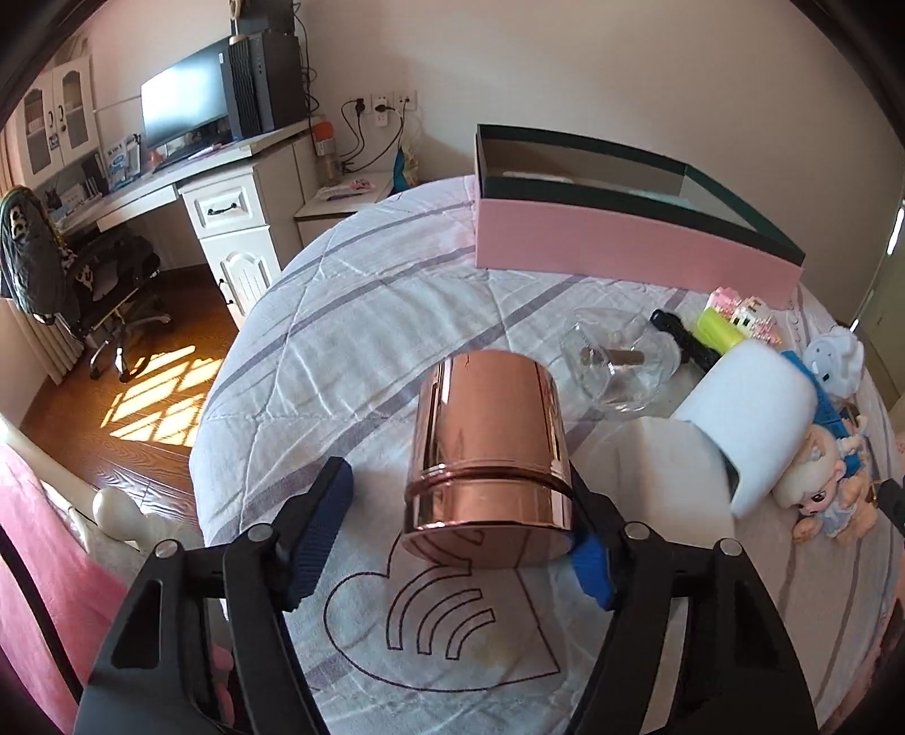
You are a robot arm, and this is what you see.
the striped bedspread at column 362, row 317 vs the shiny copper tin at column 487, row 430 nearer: the shiny copper tin
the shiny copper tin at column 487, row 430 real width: 4.2 cm
